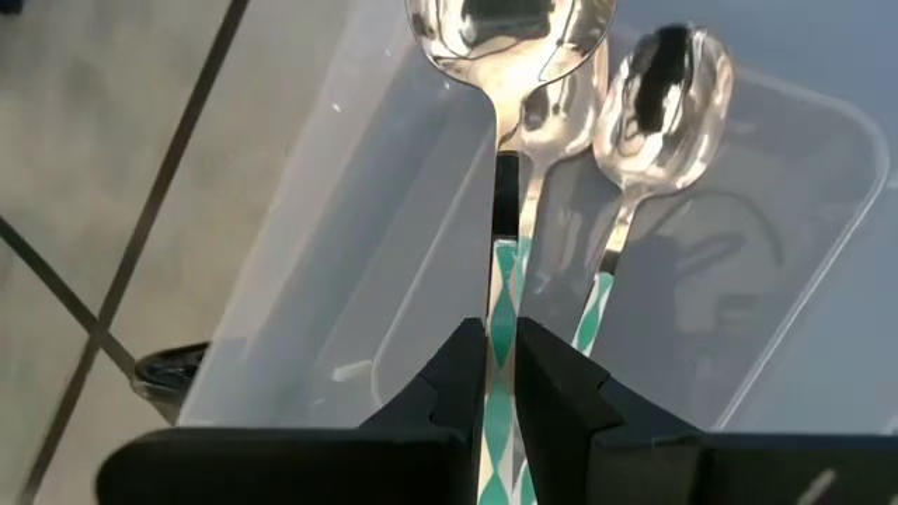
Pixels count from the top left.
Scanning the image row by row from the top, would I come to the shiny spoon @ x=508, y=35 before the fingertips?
Yes.
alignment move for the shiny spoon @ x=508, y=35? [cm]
The move is 0.3 cm to the right and 6.8 cm up.
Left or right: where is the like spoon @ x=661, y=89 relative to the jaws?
Right.
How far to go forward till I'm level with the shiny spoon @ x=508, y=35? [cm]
2.1 cm along the approach axis.
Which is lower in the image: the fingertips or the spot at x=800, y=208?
The fingertips are lower in the image.
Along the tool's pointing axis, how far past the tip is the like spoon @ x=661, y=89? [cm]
I'd say 3.9 cm.
